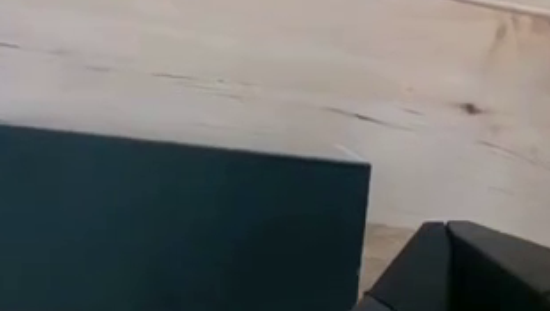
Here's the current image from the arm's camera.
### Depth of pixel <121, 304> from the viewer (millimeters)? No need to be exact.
That's 209 millimeters.

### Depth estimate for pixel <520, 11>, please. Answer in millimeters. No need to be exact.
It's 208 millimeters away.

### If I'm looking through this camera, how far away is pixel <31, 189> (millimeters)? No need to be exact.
208 millimeters from the camera.

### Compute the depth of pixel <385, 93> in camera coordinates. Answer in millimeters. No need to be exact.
Roughly 211 millimeters.

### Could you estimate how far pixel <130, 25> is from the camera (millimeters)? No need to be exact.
Around 216 millimeters.

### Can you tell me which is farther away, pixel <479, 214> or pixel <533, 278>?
I'd go with pixel <479, 214>.

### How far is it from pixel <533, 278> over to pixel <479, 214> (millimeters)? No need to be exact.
Estimated: 150 millimeters.

